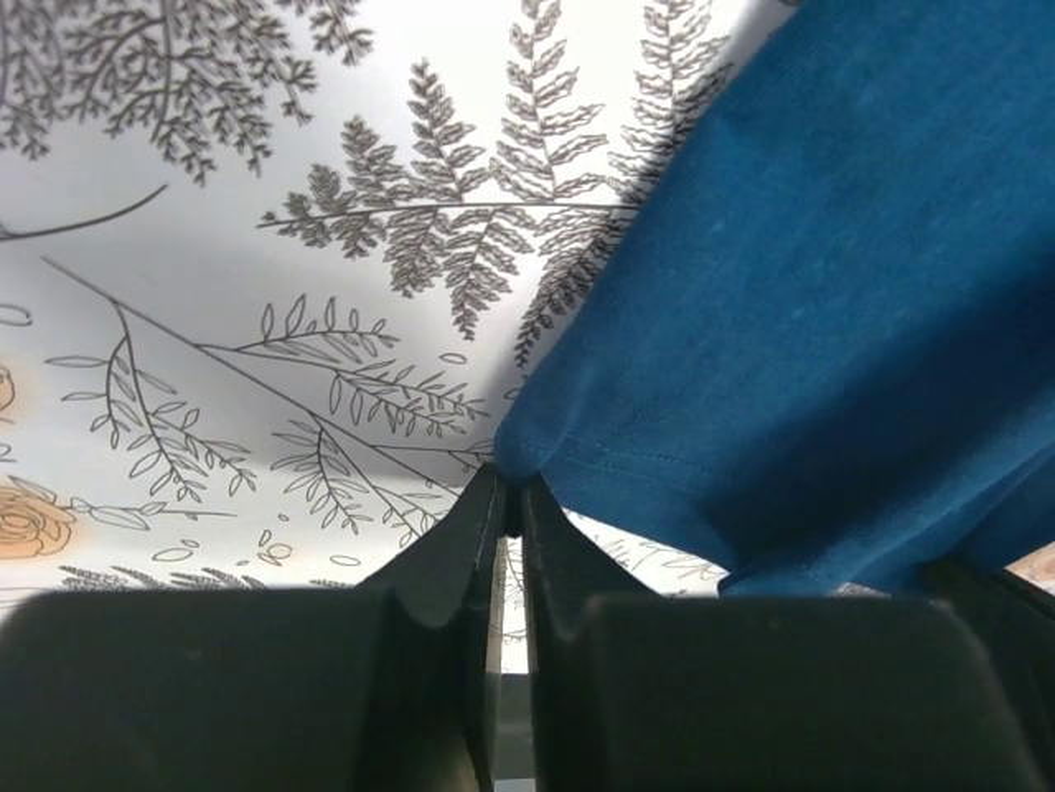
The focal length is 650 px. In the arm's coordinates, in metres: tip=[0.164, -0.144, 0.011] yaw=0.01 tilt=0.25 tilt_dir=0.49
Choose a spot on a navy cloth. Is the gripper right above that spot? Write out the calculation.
Navy cloth: pixel (797, 388)
Going straight down, the gripper lands at: (507, 474)
Error right in the image ≈ 0.068 m
Error up in the image ≈ 0.016 m
Image right, in the arm's axes = (cos(yaw), sin(yaw)) = (cos(0.01), sin(0.01)) = (1.000, 0.010)
Image up, in the arm's axes = (-sin(yaw), cos(yaw)) = (-0.010, 1.000)
Move = error right × image right + error up × image up = 0.068 × (1.000, 0.010) + 0.016 × (-0.010, 1.000) = (0.068, 0.017) m
New position = tip + move = (0.164, -0.144) + (0.068, 0.017) = (0.232, -0.127) m
Distance to move = √(0.068² + 0.017²) = 0.070 m
Lined up (within 0.02 m)? 0.070 ≥ 0.02, so no
